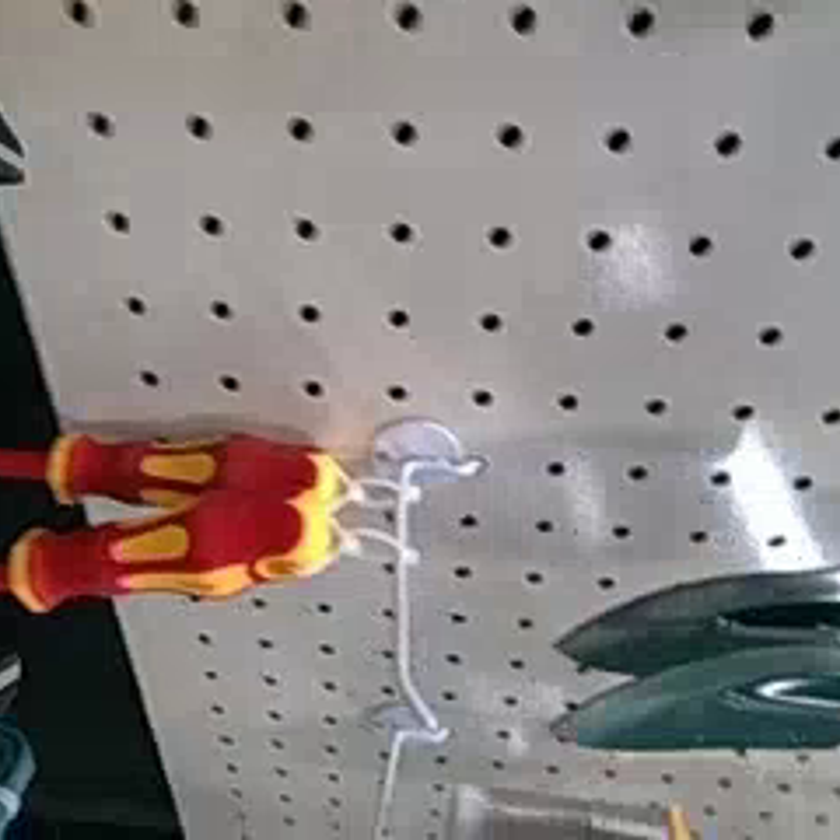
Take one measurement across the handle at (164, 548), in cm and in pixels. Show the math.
True size ~ 9.9 cm
Edges: (13, 560), (330, 535)
Size in pixels = sqrt((330 - 13)**2 + (560 - 535)**2) = 318 px
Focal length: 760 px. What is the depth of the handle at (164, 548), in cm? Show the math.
Distance = focal length * true size / size in pixels = 760 * 9.9 / 318 = 23.7 cm
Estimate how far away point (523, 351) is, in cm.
24.7
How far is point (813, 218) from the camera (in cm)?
21.4
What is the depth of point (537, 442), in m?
0.268
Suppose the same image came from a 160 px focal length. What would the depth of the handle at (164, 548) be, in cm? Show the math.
Distance = focal length * true size / size in pixels = 160 * 9.9 / 318 = 5.0 cm
